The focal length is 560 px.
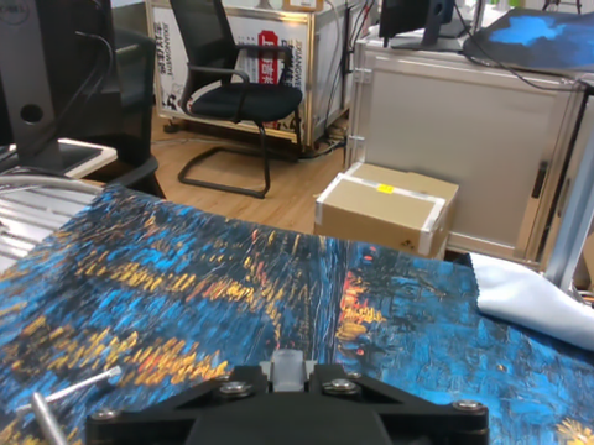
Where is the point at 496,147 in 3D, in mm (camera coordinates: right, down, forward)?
(690, -259, 1932)

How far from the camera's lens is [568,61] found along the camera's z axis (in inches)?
72.90

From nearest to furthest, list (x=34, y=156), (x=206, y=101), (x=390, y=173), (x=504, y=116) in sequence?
(x=34, y=156), (x=504, y=116), (x=390, y=173), (x=206, y=101)

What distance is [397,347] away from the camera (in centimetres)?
63.0

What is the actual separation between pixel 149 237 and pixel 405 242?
44.02 inches

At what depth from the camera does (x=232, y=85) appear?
280.6 centimetres

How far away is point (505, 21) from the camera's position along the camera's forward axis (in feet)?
7.814

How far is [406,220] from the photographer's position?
1773 mm

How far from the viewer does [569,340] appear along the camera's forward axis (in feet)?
2.094

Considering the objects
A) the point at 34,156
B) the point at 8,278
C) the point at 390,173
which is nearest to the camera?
the point at 8,278

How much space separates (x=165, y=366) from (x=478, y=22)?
1955 mm

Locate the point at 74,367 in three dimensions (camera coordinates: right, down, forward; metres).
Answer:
(-0.232, 0.152, 0.589)

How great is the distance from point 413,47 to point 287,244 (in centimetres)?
139.8

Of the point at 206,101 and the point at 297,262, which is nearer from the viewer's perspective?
the point at 297,262

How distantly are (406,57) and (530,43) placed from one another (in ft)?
1.594

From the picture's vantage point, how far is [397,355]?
24.42 inches

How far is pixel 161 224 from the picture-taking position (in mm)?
848

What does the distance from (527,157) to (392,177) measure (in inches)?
18.07

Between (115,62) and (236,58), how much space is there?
1.871 m

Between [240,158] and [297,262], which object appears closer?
[297,262]

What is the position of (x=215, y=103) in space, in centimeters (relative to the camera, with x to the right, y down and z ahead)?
(-38.6, -56.8, 265.7)

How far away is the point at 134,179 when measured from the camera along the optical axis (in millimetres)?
1507

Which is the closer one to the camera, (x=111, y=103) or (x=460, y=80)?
(x=111, y=103)
